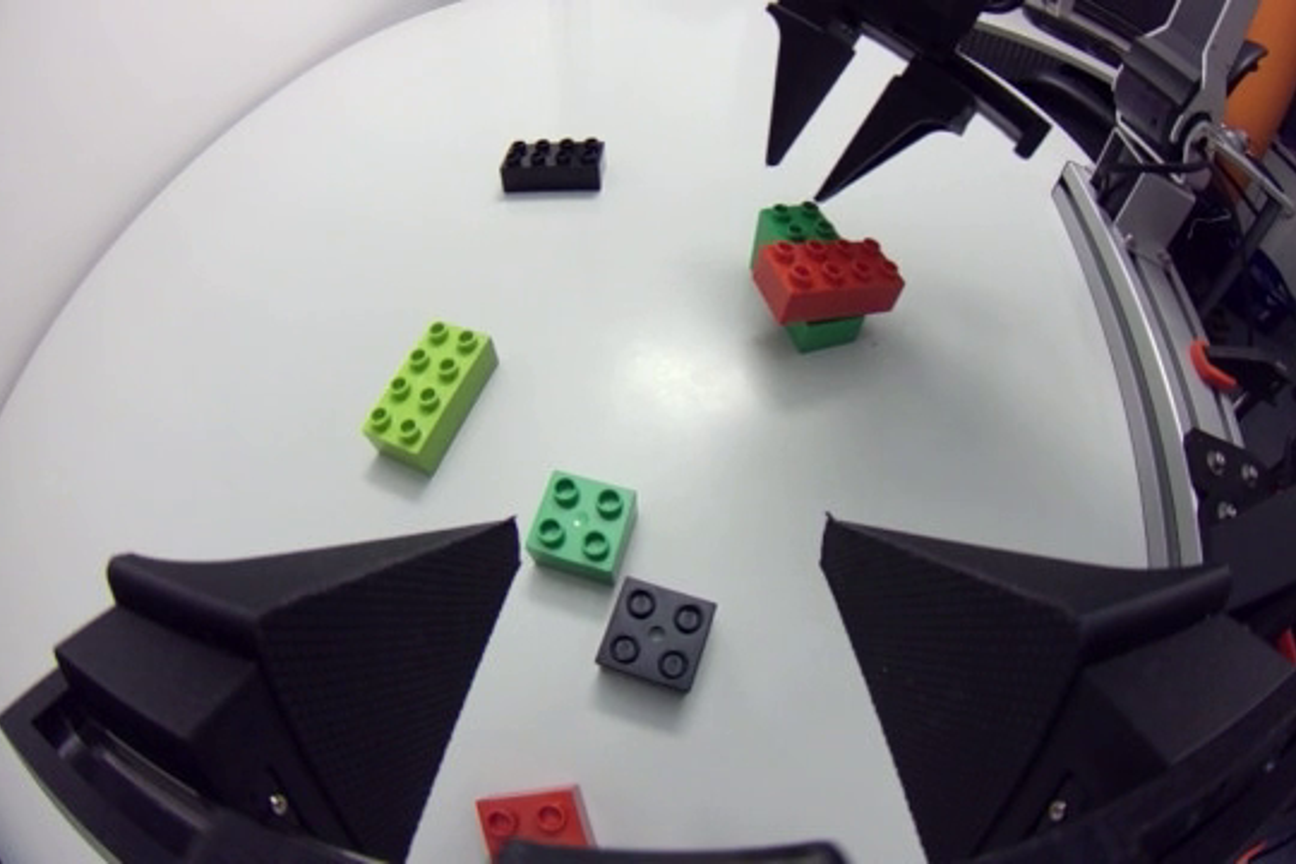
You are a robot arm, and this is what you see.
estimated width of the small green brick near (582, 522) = 33 mm.
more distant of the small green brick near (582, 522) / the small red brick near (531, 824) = The small green brick.
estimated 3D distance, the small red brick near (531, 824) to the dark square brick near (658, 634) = 76 mm.
